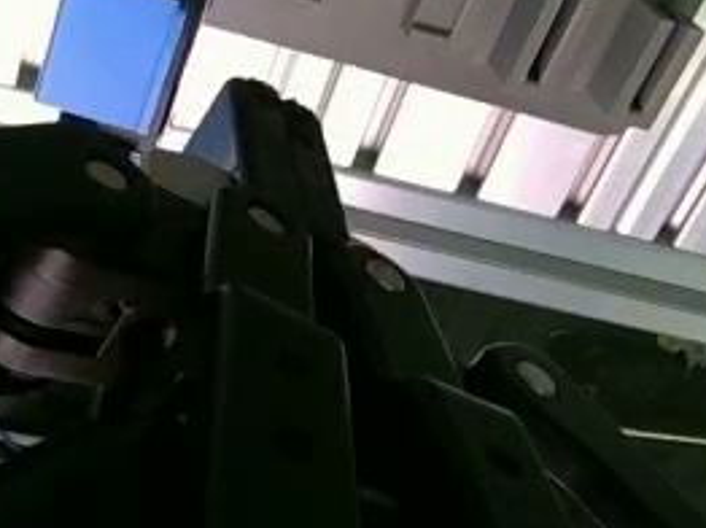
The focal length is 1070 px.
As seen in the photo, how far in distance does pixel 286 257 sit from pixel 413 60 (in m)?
0.24

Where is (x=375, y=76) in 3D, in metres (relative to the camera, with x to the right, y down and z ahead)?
(0.007, -0.063, 0.361)

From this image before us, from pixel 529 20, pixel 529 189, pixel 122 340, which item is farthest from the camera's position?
pixel 529 189

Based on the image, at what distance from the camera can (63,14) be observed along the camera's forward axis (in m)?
0.17

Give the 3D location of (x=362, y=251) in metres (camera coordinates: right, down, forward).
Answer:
(0.001, -0.002, 0.133)

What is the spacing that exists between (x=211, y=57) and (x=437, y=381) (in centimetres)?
25.2

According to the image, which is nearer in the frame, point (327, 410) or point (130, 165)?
point (327, 410)

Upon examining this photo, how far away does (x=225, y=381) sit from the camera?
0.09 m

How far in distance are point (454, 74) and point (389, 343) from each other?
251 millimetres

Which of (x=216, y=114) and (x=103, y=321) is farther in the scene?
(x=216, y=114)

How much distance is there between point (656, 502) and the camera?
0.12 m

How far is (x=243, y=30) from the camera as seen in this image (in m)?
0.34

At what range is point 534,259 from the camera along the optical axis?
1.360ft

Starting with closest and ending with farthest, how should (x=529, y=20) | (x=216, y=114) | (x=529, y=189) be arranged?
1. (x=216, y=114)
2. (x=529, y=20)
3. (x=529, y=189)

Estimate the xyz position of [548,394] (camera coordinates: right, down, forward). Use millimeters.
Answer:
(21, 14, 124)

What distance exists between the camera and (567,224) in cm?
40.6

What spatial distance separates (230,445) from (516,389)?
0.05m

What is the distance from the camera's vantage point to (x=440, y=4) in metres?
0.33

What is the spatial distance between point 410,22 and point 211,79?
68 millimetres

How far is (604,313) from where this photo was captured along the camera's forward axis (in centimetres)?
43.2

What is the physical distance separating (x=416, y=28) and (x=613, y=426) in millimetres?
229

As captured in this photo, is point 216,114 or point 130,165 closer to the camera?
point 130,165

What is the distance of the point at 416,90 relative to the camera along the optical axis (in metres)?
0.36
